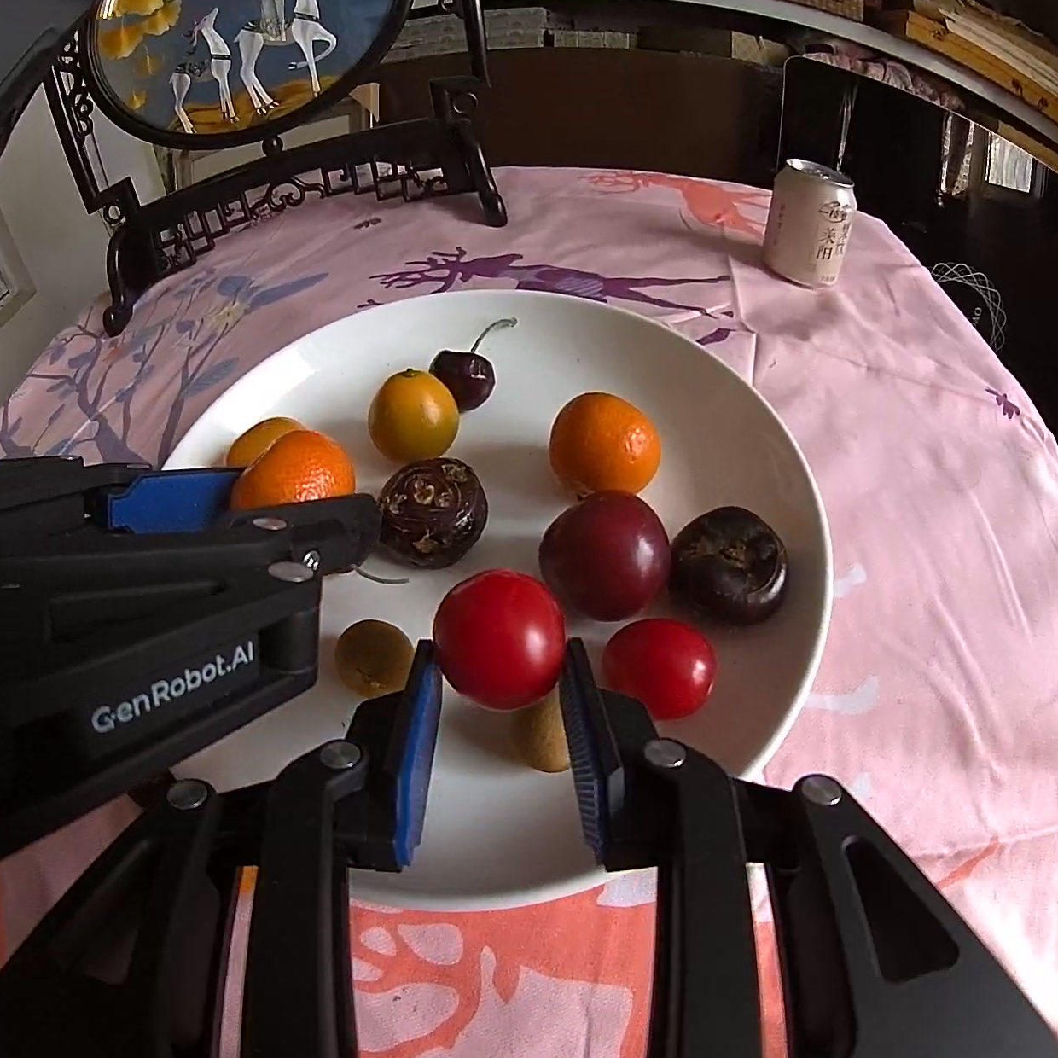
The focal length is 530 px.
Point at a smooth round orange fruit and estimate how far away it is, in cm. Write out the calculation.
Position in the image: (603, 444)
Edge pixels: (549, 444), (659, 444)
Size in pixels = 659 - 549 = 110 px
Actual size: about 3.8 cm
Depth = focal length * actual size / size in pixels = 530 * 3.8 / 110 = 18.3 cm
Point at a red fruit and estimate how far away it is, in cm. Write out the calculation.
Position in the image: (603, 553)
Edge pixels: (564, 512), (651, 599)
Size in pixels = sqrt((651 - 564)^2 + (599 - 512)^2) = 123 px
Actual size: about 3.7 cm
Depth = focal length * actual size / size in pixels = 530 * 3.7 / 123 = 15.9 cm
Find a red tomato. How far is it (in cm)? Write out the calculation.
Position in the image: (499, 626)
Edge pixels: (485, 572), (517, 708)
Size in pixels = sqrt((517 - 485)^2 + (708 - 572)^2) = 140 px
Actual size: about 3.1 cm
Depth = focal length * actual size / size in pixels = 530 * 3.1 / 140 = 11.7 cm
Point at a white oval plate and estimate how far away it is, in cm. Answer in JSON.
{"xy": [503, 834], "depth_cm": 12.4}
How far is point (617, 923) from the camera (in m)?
0.115
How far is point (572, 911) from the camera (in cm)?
11.9
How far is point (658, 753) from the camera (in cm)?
7.8
